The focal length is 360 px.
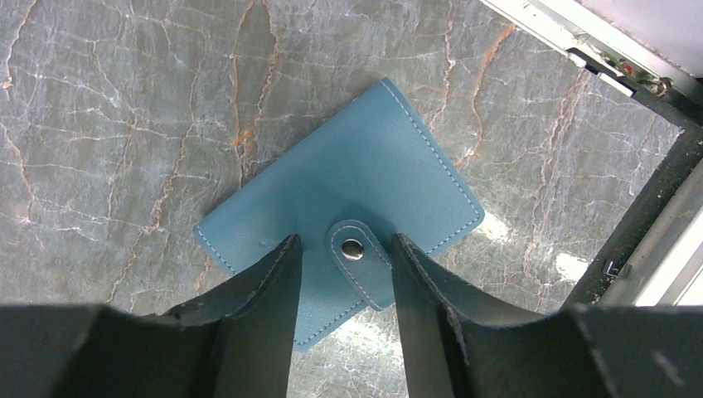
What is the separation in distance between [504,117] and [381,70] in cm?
6.0

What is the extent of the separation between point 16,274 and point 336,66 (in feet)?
0.575

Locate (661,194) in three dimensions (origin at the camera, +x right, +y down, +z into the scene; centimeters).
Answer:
(16.7, -0.3, 19.0)

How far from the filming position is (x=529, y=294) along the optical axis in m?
0.178

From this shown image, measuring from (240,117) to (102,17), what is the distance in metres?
0.068

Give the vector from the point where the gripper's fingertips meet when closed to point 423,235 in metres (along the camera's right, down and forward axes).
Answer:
(0.032, -0.002, 0.003)

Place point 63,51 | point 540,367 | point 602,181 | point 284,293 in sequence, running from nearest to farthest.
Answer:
point 540,367
point 284,293
point 63,51
point 602,181

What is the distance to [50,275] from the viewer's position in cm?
16.6

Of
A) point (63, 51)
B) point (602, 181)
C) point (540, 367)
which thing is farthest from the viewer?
point (602, 181)

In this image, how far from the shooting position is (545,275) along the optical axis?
0.176 metres

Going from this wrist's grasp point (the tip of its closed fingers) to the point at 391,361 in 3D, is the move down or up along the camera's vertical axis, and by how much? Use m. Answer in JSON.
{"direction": "down", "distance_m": 0.065}

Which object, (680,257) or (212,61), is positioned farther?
(680,257)

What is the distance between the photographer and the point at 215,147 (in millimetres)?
158

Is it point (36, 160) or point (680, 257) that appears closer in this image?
point (36, 160)

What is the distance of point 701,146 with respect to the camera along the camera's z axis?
0.609 feet

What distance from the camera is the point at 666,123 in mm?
165

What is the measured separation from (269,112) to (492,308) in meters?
0.122

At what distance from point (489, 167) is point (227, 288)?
0.127 meters

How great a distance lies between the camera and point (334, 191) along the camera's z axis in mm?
149

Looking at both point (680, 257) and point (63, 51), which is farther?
point (680, 257)

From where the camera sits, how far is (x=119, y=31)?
0.148 meters

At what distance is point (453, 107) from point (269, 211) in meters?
0.092

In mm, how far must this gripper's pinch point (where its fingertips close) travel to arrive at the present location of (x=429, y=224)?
36

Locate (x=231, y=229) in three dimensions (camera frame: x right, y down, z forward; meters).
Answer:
(-0.050, 0.012, 0.151)

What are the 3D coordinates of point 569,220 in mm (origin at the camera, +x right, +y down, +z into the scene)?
(106, 9, 172)

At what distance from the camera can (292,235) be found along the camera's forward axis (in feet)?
0.468

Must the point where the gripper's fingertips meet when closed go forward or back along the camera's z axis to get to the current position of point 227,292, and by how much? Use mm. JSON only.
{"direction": "back", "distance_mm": 63}
